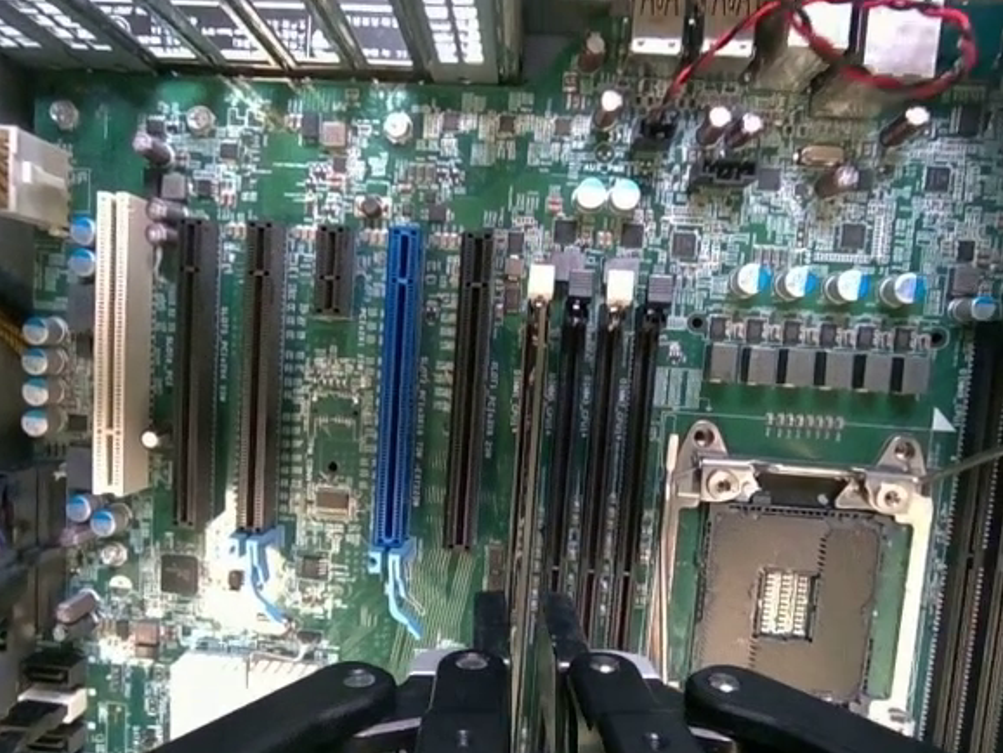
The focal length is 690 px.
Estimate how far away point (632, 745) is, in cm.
8.5
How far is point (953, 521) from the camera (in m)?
0.19
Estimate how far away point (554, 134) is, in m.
0.19
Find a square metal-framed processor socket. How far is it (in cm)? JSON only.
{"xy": [799, 585], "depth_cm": 19.7}
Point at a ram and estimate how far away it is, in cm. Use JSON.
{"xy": [528, 462], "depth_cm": 19.6}
